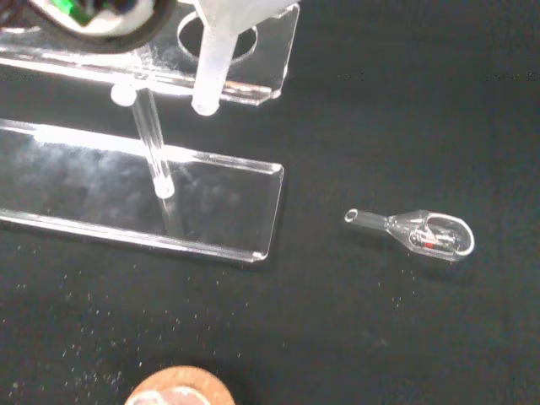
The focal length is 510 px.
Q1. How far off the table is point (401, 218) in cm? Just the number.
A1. 1.7

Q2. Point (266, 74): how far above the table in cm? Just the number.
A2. 18.4

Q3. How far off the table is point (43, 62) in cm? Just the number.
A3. 18.0

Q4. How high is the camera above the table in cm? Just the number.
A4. 39.2

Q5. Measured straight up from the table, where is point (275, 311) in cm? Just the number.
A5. 0.0

